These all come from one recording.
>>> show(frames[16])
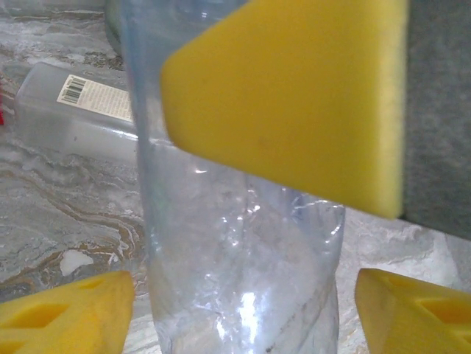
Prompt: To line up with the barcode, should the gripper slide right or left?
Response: left

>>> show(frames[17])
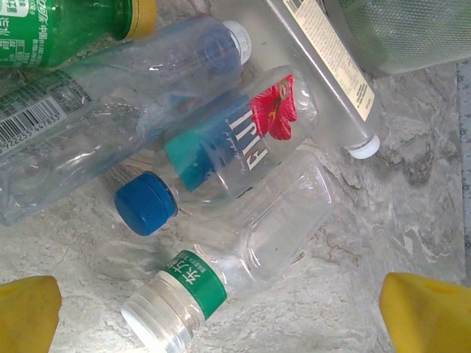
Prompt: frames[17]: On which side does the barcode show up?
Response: left

